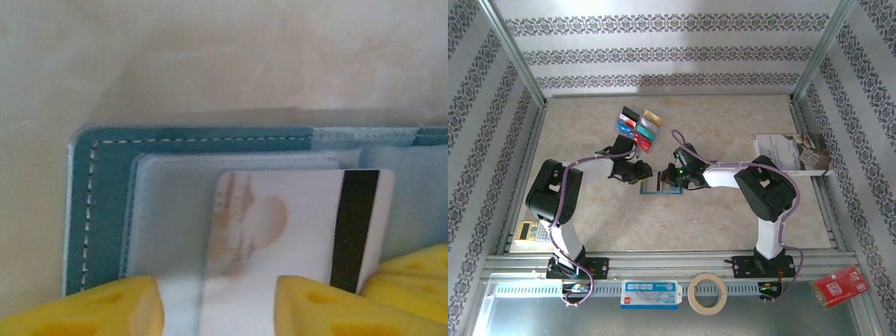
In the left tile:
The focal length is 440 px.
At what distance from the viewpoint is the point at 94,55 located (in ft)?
0.25

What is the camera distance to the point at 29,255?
0.08 meters

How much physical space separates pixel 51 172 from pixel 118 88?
0.02m

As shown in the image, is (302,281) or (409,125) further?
(409,125)

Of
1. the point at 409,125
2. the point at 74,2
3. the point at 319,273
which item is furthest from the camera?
the point at 409,125

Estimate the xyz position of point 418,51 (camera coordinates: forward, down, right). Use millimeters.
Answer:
(132, -36, 59)

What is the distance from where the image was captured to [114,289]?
0.08 meters

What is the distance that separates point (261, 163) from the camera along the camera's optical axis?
98 millimetres

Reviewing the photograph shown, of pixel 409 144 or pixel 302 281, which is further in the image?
pixel 409 144

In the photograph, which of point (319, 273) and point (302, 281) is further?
point (319, 273)

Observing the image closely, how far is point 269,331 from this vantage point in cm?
11.5

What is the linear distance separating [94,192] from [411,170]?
0.09 m

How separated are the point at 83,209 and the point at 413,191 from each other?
0.09 metres

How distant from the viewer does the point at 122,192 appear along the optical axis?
8.6 cm

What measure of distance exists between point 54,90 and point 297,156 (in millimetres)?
56

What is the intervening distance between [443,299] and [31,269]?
0.318 ft

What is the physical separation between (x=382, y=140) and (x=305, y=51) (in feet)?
0.13

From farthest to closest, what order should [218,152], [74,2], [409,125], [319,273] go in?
[409,125]
[319,273]
[218,152]
[74,2]

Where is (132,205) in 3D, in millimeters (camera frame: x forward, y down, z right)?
(87, 7, -18)

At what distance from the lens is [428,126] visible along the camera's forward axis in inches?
5.85

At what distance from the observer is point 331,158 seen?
0.357 ft

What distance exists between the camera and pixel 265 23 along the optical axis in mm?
96

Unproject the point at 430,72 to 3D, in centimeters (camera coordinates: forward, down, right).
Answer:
(13.9, -3.1, 6.6)
